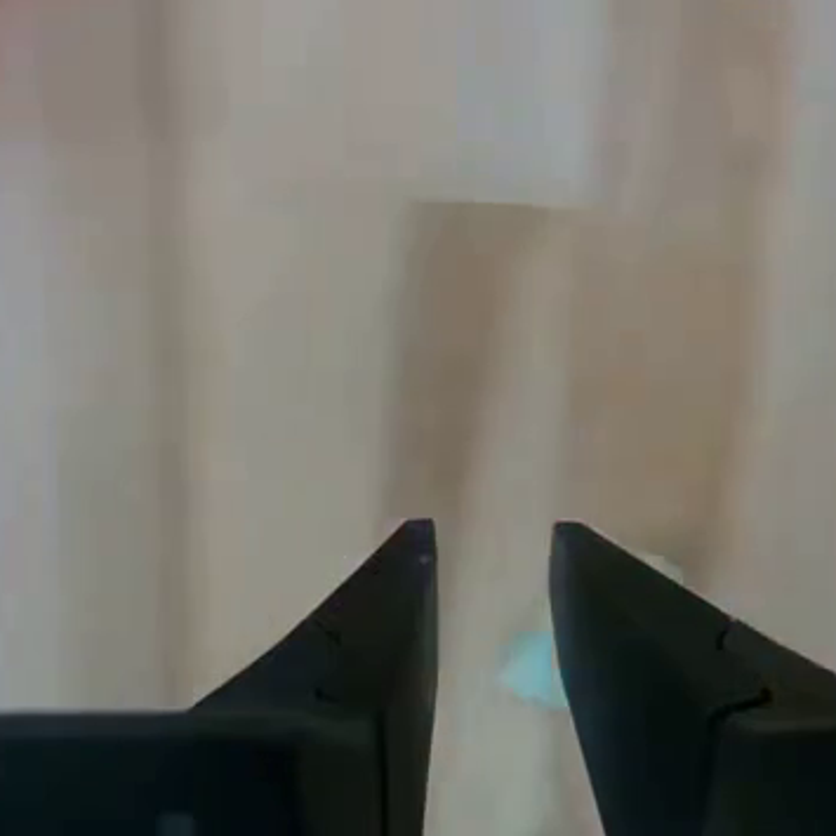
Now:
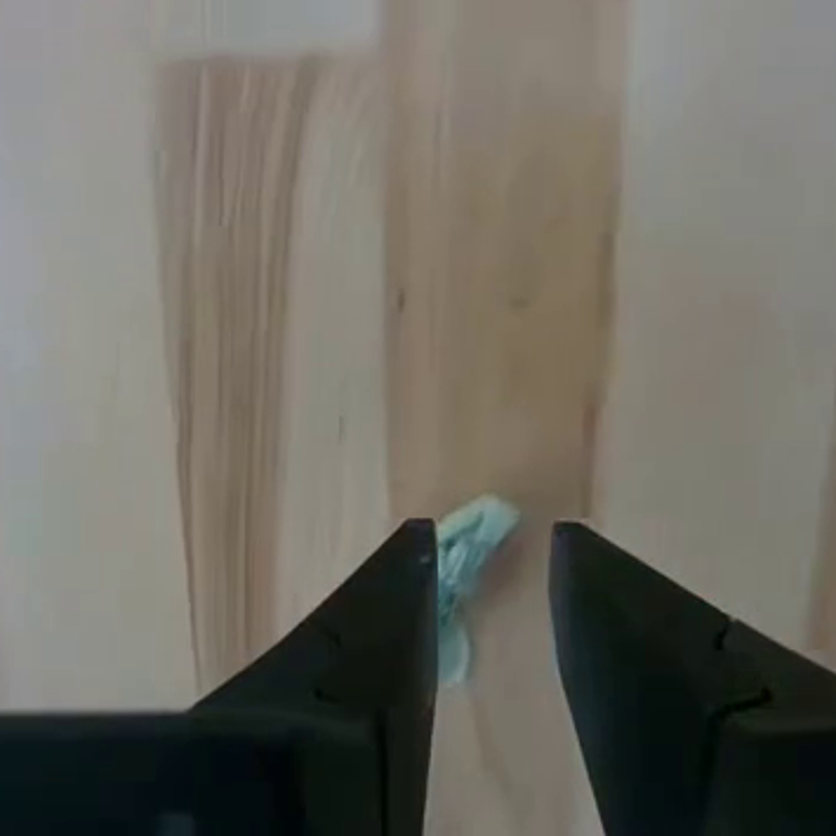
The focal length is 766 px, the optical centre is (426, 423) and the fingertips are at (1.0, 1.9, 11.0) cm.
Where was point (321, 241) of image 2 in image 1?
[523, 350]
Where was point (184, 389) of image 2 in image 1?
[398, 455]
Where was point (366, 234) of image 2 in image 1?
[559, 347]
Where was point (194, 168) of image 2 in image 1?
[429, 285]
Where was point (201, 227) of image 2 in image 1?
[428, 335]
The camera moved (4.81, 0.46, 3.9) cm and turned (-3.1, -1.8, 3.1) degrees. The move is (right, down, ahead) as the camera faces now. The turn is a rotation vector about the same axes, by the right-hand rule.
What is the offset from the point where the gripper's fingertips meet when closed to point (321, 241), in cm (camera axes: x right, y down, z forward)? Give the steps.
Match in image 1: (523, 350)
Lens distortion: small
Without the rotation = (523, 350) rotated by (3.1, 1.8, -3.1) degrees = (543, 302)
Parallax in x = 543 - 321 = 222 px
Pixels from centre = 543 - 426 = 117 px
Depth = (focal length × move right - pixels from centre × move ahead) / parallax = (766 × 4.81 - 117 × 3.9) / 222 = (3684.46 - 456.3) / 222 = 3228.16 / 222 = 14.5 cm
Right of the camera = (x - centre x) × depth / focal length = (321 - 426) × 14.5 / 766 = -2.0 cm
Down from the camera = (y - centre y) × depth / focal length = (241 - 423) × 14.5 / 766 = -3.4 cm
From the fingertips = (right, down, depth) - fingertips = (-2.0, -3.4, 14.5) - (1.0, 1.9, 11.0) = (-3.0, -5.3, 3.5) cm
Is that point where the fingertips would close? no
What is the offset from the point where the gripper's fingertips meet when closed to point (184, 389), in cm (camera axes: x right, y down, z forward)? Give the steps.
Match in image 1: (398, 455)
Lens distortion: small
Without the rotation = (398, 455) rotated by (3.1, 1.8, -3.1) degrees = (423, 414)
Parallax in x = 423 - 184 = 239 px
Pixels from centre = 423 - 426 = -3 px
Depth = (focal length × move right - pixels from centre × move ahead) / parallax = (766 × 4.81 - (-3) × 3.9) / 239 = (3684.46 - (-11.7)) / 239 = 3696.16 / 239 = 15.5 cm
Right of the camera = (x - centre x) × depth / focal length = (184 - 426) × 15.5 / 766 = -4.9 cm
Down from the camera = (y - centre y) × depth / focal length = (389 - 423) × 15.5 / 766 = -0.7 cm
From the fingertips = (right, down, depth) - fingertips = (-4.9, -0.7, 15.5) - (1.0, 1.9, 11.0) = (-5.9, -2.6, 4.5) cm
Is that point where the fingertips would close? no
